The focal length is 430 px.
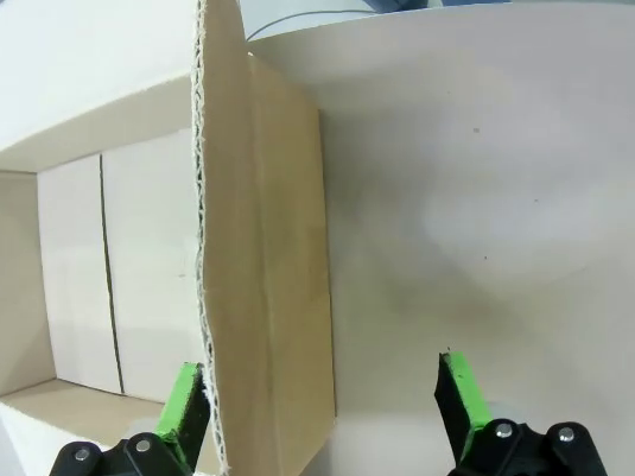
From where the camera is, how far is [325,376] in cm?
28.1

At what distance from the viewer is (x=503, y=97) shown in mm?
263

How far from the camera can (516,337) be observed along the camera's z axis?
0.264 metres

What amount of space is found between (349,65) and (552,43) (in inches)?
5.92

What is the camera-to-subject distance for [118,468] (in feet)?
0.288

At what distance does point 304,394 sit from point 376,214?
0.431 ft

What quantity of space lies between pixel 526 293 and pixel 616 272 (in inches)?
2.65

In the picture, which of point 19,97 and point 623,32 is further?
point 19,97

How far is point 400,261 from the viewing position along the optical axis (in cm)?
29.0

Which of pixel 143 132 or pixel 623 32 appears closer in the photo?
pixel 623 32

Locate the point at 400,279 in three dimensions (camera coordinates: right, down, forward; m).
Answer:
(0.057, 0.028, 0.290)

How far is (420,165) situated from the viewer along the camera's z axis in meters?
0.284

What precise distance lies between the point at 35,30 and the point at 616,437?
0.541m

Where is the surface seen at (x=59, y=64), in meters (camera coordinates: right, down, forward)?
(-0.191, -0.131, 0.261)

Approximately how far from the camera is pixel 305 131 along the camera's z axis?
0.279m

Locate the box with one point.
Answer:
(150, 248)

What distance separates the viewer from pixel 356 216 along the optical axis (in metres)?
0.300

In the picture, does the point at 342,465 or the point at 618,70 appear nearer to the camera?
the point at 618,70
